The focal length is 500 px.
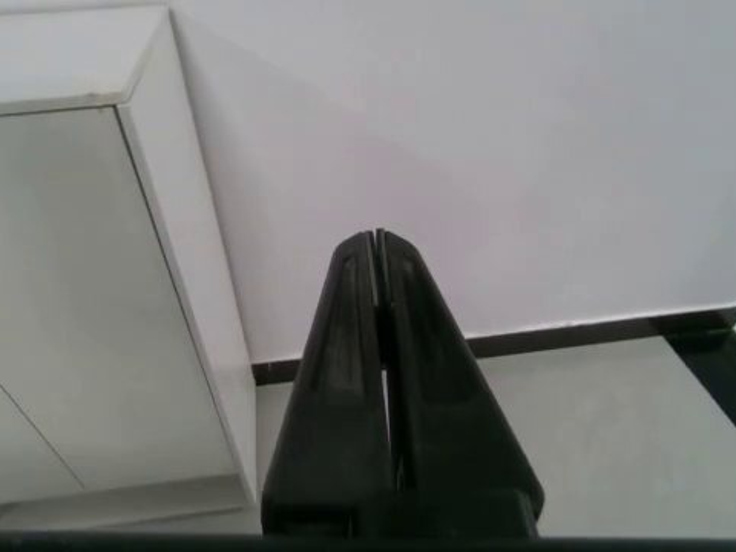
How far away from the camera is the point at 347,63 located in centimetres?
73.5

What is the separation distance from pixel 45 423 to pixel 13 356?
20.5cm

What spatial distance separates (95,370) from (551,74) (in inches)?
33.52

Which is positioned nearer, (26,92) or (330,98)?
(26,92)

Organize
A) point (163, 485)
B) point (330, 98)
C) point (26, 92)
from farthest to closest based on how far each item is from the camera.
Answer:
point (163, 485)
point (330, 98)
point (26, 92)

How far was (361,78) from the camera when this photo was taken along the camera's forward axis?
0.754 metres

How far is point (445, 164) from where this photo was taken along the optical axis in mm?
901

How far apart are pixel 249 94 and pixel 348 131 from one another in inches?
6.68

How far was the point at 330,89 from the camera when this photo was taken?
0.766 meters

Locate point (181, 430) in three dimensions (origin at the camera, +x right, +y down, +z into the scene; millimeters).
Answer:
(-346, 286, 911)

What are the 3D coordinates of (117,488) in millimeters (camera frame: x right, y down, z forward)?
(-540, 459, 1048)

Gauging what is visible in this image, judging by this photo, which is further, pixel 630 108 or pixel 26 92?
pixel 630 108

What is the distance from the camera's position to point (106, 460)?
0.956 meters

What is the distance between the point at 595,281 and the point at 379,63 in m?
0.779

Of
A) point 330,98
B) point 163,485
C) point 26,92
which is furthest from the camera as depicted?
point 163,485

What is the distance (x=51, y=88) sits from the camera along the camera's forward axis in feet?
1.560

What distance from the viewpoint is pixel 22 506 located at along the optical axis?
3.414 feet

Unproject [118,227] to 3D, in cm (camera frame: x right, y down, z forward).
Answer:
(-28.9, -5.6, 56.4)

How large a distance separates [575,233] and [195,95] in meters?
0.805

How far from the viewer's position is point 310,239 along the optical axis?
99.0 cm

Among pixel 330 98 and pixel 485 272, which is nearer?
pixel 330 98

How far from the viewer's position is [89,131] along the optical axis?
480 mm

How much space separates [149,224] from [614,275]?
1.059m
